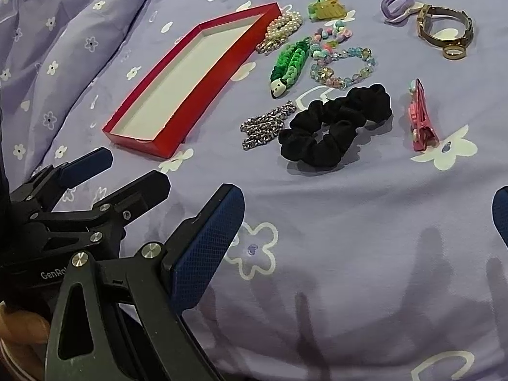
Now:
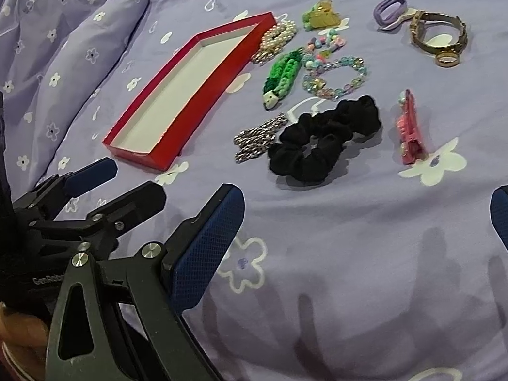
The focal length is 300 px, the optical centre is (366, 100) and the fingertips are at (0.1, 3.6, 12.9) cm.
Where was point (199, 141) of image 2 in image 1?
[204, 128]
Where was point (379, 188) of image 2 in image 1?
[391, 173]
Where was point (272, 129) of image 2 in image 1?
[280, 116]
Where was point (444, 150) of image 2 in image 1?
[455, 137]
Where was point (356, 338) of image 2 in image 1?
[362, 325]
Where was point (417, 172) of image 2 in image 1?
[429, 158]
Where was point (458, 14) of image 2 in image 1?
[463, 9]
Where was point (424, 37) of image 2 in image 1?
[431, 30]
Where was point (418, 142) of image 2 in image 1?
[429, 129]
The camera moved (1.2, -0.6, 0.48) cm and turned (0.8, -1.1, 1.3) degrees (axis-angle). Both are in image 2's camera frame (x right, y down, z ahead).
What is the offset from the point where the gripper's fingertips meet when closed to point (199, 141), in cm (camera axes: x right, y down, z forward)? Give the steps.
Match in image 1: (204, 128)
Lens distortion: too large to triangulate
Depth ~ 28.6 cm
Right of the camera ~ -18.1 cm
Down from the camera ~ 4.4 cm
From the fingertips = (right, down, depth) - fingertips = (-18.1, 4.4, 28.6) - (0.1, 3.6, 12.9) = (-18.2, 0.8, 15.7) cm
Between the fingers? no
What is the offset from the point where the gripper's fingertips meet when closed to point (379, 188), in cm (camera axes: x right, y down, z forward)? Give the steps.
Match in image 1: (391, 173)
Lens distortion: small
With the camera's turn undone = (391, 173) rotated by (-0.8, 1.1, -1.3) degrees = (399, 177)
Disparity in x = 399 - 379 = 20 px
Pixels from centre = 399 - 366 = 33 px
Depth = (focal length * move right - pixels from centre * move ahead) / disparity = (300 * 1.2 - 33 * 0.48) / 20 = (360 - 15.84) / 20 = 344.16 / 20 = 17.2 cm
Right of the camera ~ 0.8 cm
Down from the camera ~ 5.2 cm
From the fingertips = (right, down, depth) - fingertips = (0.8, 5.2, 17.2) - (0.1, 3.6, 12.9) = (0.7, 1.6, 4.3) cm
Between the fingers? no
